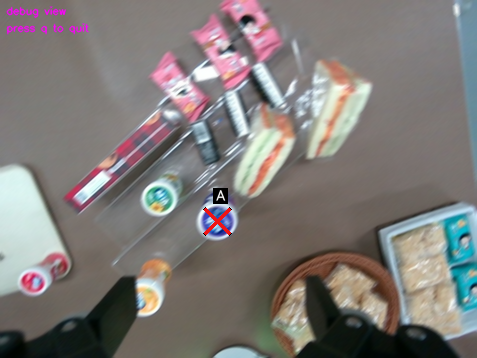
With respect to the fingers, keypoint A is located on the left.
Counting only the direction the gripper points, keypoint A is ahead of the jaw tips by 24cm.
